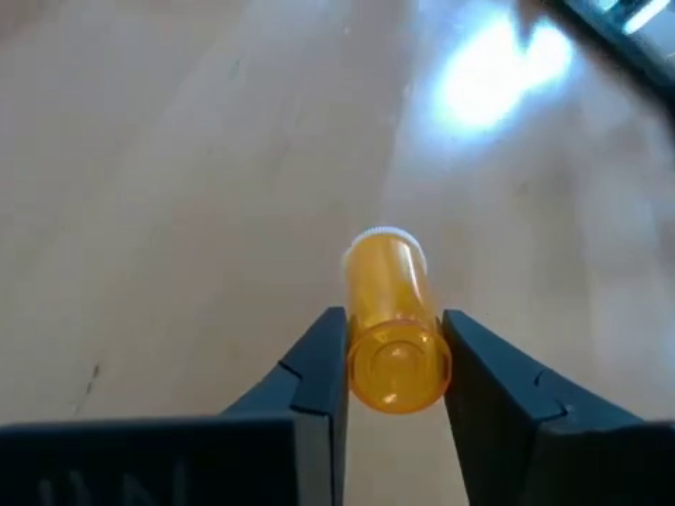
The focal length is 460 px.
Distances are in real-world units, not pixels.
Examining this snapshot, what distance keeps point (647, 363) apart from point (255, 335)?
0.264m

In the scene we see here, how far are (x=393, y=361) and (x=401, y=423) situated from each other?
0.073 m

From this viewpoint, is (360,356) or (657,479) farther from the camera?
(360,356)

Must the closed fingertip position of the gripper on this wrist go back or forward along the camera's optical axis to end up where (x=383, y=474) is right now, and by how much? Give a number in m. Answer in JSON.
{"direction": "forward", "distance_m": 0.040}

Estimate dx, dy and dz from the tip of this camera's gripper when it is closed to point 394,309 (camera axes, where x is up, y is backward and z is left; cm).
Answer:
(0.7, 0.3, 0.1)

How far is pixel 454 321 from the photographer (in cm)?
9.7

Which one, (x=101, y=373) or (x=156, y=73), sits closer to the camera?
(x=101, y=373)

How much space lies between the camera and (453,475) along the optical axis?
0.534ft

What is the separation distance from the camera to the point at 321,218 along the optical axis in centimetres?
18.5

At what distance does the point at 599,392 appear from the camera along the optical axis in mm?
236

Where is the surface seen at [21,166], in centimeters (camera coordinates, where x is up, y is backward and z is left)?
(2.5, -13.2, 9.0)

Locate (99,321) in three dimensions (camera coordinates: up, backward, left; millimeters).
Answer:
(-19, -125, 64)

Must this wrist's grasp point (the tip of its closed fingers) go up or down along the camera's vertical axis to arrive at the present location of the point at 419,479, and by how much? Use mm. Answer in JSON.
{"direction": "down", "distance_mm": 58}

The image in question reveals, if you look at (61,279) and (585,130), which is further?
(585,130)

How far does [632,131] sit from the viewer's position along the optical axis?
48.3cm

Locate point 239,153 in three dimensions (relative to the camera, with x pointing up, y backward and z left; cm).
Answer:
(3.8, -17.8, 3.8)

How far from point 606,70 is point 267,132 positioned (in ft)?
1.732

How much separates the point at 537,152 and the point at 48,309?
31.9 centimetres

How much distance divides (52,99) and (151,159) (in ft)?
0.110

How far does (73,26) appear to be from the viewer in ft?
0.535

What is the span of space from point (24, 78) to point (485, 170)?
0.752 feet

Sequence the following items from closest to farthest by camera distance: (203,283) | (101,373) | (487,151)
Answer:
(101,373) < (203,283) < (487,151)

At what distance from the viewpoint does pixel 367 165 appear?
216 millimetres

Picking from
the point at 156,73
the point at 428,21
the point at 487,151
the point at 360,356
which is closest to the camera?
the point at 360,356

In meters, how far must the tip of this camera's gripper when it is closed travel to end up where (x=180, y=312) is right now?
0.068

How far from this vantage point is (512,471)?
65mm

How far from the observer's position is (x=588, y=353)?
0.247 metres
